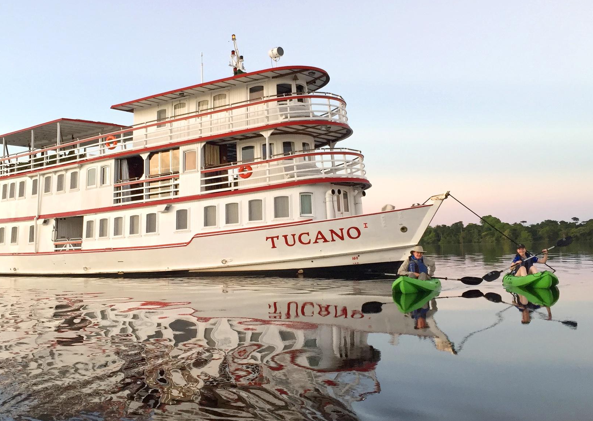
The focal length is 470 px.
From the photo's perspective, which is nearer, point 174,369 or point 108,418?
point 108,418

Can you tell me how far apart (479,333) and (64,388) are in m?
6.27

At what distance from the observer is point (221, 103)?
20.1 metres

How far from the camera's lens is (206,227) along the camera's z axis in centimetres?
1878

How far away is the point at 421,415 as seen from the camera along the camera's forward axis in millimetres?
4184

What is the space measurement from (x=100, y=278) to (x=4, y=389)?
1725 cm

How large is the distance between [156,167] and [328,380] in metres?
17.7

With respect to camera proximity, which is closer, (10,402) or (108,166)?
(10,402)

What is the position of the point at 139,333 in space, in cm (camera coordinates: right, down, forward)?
(-260, 204, 771)

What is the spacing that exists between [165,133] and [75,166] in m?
5.60

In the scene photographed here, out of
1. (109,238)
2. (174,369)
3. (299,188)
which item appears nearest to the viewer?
(174,369)

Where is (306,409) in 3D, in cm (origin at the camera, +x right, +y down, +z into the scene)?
(9, 180, 425)

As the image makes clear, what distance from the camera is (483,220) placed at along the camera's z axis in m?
15.5

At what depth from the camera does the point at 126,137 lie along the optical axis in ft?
68.8

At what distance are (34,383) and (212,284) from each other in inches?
412

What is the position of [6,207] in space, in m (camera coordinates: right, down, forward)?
(-16.26, -0.19, 26.00)

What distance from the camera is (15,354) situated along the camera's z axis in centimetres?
648

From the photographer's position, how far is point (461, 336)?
7.58 m

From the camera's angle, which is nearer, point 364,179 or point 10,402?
point 10,402

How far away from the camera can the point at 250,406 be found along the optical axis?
432 centimetres

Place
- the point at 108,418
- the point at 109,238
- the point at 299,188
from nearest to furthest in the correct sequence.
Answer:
1. the point at 108,418
2. the point at 299,188
3. the point at 109,238

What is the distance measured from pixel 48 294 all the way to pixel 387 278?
11578mm

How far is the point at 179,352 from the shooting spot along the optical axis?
6358 mm
